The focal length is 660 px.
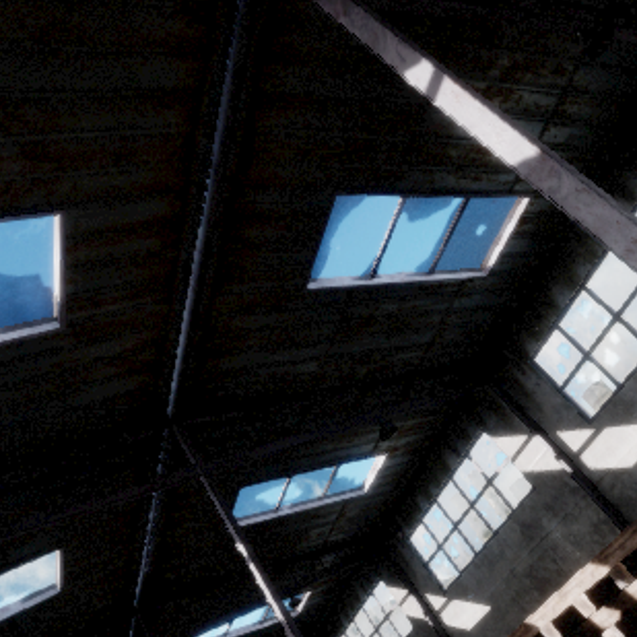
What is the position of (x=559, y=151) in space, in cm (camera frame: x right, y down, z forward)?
(444, -295, 1245)

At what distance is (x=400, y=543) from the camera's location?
66.8ft

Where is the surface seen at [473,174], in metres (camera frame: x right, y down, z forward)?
(2.72, -2.41, 11.85)

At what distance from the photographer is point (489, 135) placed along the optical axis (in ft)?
17.9

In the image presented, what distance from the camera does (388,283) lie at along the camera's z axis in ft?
42.0

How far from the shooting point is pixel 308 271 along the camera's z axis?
11646 mm

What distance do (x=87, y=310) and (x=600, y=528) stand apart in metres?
11.8

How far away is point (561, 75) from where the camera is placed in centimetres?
1121

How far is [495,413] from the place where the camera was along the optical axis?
16.4 metres

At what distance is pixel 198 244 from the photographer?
1019cm

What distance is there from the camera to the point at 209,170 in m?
9.47

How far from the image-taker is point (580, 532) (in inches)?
579

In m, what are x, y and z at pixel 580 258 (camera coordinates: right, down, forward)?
(5.50, -1.14, 13.93)
